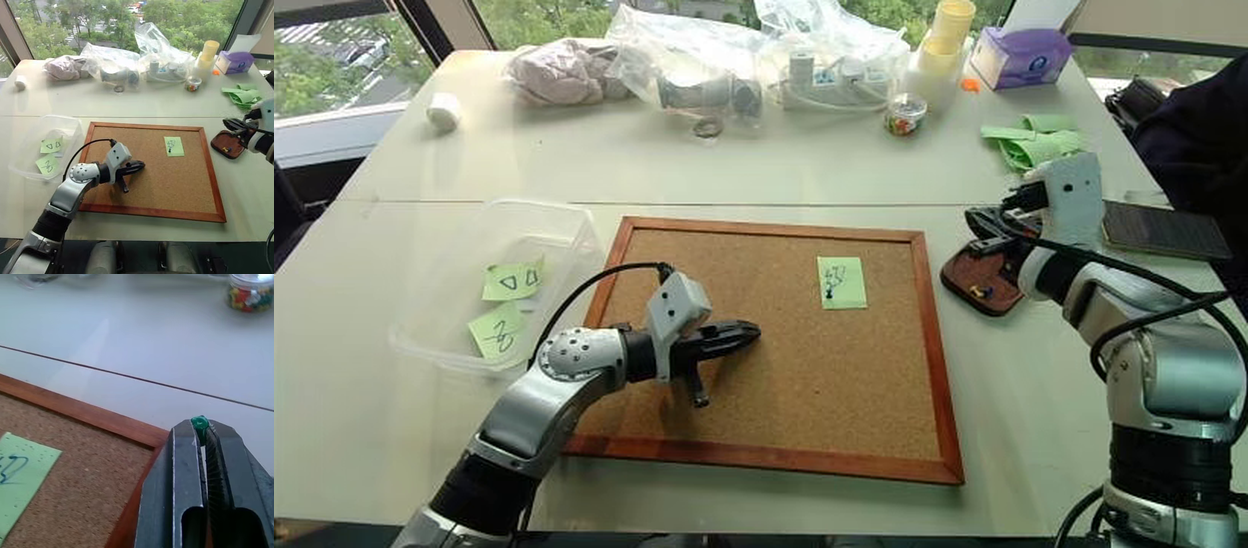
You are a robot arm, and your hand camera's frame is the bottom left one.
farther from camera: the green-headed pushpin at (200,424) or point (147,480)?
Answer:
My answer is the green-headed pushpin at (200,424).
Tell me how far into the scene point (194,278) sits, measured from the camera. Give it in inches.
Answer:
Point (194,278) sits about 15.1 inches away.
How far is point (15,522) from where the picture was taken? Give it in inches.
Answer:
Depth: 7.0 inches.
Depth comparison between point (17,355) and point (71,440): which is farther?
Answer:
It would be point (17,355).
depth from camera for point (67,383)
Give it in inches.
Answer:
Point (67,383) sits about 10.8 inches away.
Now find how far point (67,383) is from the green-headed pushpin at (200,424). Give it in inches.
Answer:
~8.1 inches
How much distance separates the camera from point (256,397)? Give it in inches.
Answer:
Around 9.2 inches.
